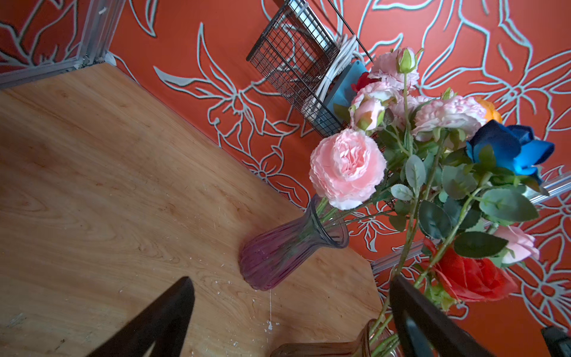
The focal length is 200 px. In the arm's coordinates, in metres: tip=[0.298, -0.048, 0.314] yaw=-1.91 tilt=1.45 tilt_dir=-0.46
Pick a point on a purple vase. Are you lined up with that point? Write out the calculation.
Purple vase: at (276, 252)
Where the gripper would land if lowered straight down: below the image
Offset right in the image ≈ 0.154 m
Offset up in the image ≈ 0.174 m
Image right, in the arm's axes = (cos(yaw), sin(yaw)) = (cos(-1.91), sin(-1.91)) = (-0.333, -0.943)
Image up, in the arm's axes = (-sin(yaw), cos(yaw)) = (0.943, -0.333)
Move = offset right · image right + offset up · image up = 0.154 · (-0.333, -0.943) + 0.174 · (0.943, -0.333) = (0.113, -0.203) m
Target = tip + move = (0.298, -0.048) + (0.113, -0.203) = (0.411, -0.251) m
Length of the move = √(0.113² + (-0.203)²) = 0.232 m
Lined up (within 0.02 m)? 0.232 ≥ 0.02, so no
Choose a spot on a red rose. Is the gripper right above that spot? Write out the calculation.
Red rose: at (473, 279)
Where the gripper would land if lowered straight down: below the image
Offset right in the image ≈ 0.202 m
Offset up in the image ≈ 0.051 m
Image right, in the arm's axes = (cos(yaw), sin(yaw)) = (cos(-1.91), sin(-1.91)) = (-0.333, -0.943)
Image up, in the arm's axes = (-sin(yaw), cos(yaw)) = (0.943, -0.333)
Move = offset right · image right + offset up · image up = 0.202 · (-0.333, -0.943) + 0.051 · (0.943, -0.333) = (-0.019, -0.207) m
Target = tip + move = (0.298, -0.048) + (-0.019, -0.207) = (0.279, -0.255) m
Length of the move = √((-0.019)² + (-0.207)²) = 0.208 m
Lined up (within 0.02 m)? 0.208 ≥ 0.02, so no
